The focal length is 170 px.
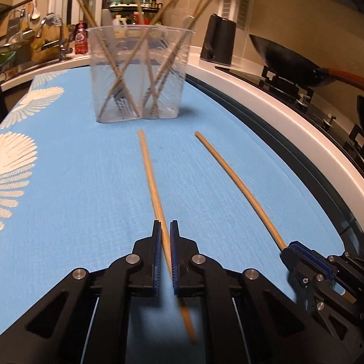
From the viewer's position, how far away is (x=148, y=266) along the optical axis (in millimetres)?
77

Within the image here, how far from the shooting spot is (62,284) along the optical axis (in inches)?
2.01

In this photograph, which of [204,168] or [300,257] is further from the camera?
[204,168]

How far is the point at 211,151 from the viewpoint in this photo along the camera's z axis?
8.78 inches

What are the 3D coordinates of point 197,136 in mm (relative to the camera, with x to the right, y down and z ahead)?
(24, -66, 243)

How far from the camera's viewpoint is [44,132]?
0.666 ft

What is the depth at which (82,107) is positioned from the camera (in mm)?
272

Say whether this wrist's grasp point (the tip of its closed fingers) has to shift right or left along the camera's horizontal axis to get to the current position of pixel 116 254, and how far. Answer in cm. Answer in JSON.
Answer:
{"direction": "left", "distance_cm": 3.6}

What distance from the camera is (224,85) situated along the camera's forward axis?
37.2cm

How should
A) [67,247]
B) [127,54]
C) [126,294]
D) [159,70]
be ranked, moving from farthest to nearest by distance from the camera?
1. [159,70]
2. [127,54]
3. [67,247]
4. [126,294]

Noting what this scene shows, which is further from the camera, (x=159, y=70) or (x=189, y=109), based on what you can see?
(x=189, y=109)

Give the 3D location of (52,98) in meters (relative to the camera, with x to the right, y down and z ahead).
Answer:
(-0.310, -0.207, 0.296)

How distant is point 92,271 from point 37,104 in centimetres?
41.0

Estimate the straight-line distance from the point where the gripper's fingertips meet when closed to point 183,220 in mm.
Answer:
22

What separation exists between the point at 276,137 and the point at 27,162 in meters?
0.415

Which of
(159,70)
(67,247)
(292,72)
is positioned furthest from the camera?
(292,72)

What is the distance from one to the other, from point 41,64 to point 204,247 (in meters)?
1.453

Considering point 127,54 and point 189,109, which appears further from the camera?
point 189,109

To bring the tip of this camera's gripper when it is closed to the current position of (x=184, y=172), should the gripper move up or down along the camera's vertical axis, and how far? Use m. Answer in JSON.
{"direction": "up", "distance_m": 0.045}

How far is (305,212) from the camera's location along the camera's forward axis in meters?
0.178

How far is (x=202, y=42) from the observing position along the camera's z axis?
814 mm

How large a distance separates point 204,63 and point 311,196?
2.034 feet

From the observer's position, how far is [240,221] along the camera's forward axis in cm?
15.6

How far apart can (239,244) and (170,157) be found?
123mm

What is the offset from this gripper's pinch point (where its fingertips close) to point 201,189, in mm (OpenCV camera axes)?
(32, -27, 45)

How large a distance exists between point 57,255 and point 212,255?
12.7 cm

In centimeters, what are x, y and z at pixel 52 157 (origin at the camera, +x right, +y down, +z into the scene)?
(-16.3, -3.2, 17.1)
